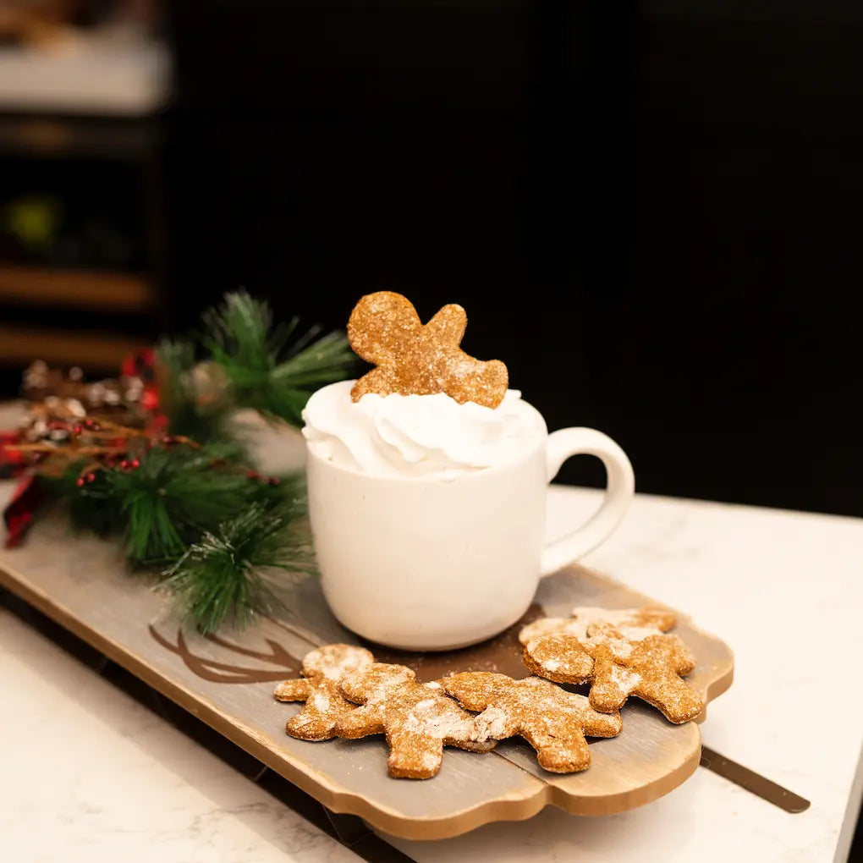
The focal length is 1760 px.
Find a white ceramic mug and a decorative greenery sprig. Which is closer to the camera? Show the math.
White ceramic mug: pixel (449, 543), depth ≈ 63.1 cm
Decorative greenery sprig: pixel (206, 464), depth ≈ 73.0 cm
Depths: 63.1 < 73.0
Answer: white ceramic mug
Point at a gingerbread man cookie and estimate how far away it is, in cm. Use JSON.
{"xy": [620, 669], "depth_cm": 61.5}
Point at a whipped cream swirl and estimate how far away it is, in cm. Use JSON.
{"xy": [417, 432], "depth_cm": 62.0}
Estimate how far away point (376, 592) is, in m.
0.64
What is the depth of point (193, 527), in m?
0.72
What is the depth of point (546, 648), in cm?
62.9
